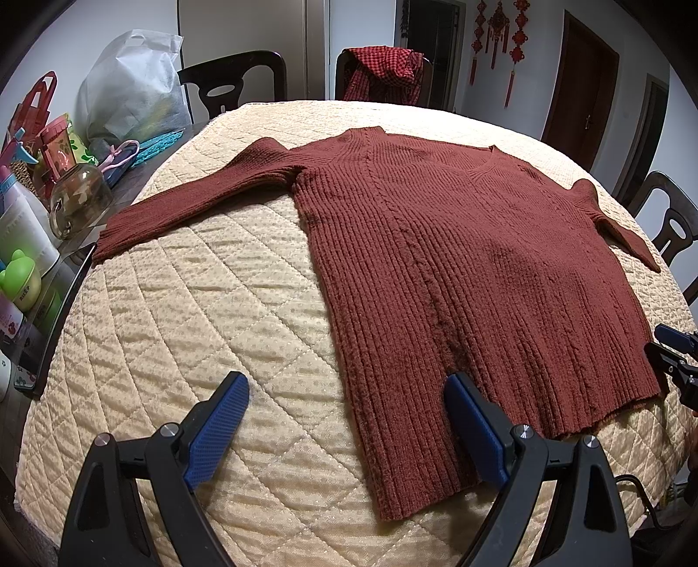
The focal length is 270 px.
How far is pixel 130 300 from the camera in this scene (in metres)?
0.142

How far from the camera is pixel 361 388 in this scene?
4.27 inches

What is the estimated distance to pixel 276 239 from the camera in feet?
0.586

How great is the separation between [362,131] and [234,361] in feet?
1.056

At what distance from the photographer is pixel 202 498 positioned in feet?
0.255

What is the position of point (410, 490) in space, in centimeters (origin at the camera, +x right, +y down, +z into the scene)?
(2.5, 7.2, 8.1)

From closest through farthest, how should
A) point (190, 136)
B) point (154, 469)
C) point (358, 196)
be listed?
point (154, 469) → point (358, 196) → point (190, 136)

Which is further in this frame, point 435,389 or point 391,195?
point 391,195

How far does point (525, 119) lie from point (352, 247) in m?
2.739

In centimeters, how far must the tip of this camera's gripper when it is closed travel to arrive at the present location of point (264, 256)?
8.9

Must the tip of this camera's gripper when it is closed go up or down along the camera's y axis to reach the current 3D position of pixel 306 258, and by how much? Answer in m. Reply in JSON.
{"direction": "up", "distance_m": 0.061}

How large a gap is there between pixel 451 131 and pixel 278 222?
0.404 m

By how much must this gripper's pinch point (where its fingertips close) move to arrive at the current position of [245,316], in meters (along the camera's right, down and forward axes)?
(-0.053, -0.026, 0.007)

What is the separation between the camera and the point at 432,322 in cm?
12.5

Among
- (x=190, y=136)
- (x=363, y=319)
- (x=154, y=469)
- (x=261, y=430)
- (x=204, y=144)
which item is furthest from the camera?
(x=190, y=136)

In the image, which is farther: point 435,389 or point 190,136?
point 190,136

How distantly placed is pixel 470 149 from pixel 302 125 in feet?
0.880

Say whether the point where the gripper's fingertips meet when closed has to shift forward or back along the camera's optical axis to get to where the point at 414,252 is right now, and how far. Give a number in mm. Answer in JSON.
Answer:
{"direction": "forward", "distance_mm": 21}

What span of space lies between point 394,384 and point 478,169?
0.935 ft

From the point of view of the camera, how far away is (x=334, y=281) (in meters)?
0.145

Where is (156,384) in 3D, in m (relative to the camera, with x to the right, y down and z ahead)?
(-0.097, 0.044, 0.109)

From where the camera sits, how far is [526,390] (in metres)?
0.100

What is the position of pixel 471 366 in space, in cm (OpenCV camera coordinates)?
(5.7, 3.0, 11.0)

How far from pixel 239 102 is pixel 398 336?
2.818 ft

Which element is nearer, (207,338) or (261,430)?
(261,430)

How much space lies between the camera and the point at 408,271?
14.5 centimetres

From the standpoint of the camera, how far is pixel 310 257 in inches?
6.54
